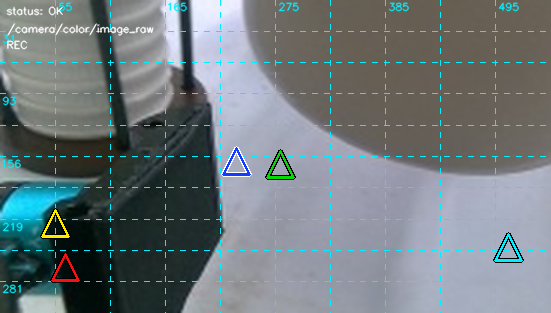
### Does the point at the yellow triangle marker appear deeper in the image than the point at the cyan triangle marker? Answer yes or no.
no

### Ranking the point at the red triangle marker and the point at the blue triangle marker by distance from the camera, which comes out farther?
the point at the blue triangle marker

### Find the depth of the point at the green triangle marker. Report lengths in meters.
0.300 metres

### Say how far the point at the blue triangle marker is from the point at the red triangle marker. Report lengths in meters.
0.224 metres

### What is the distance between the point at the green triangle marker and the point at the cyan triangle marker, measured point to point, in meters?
0.122 metres

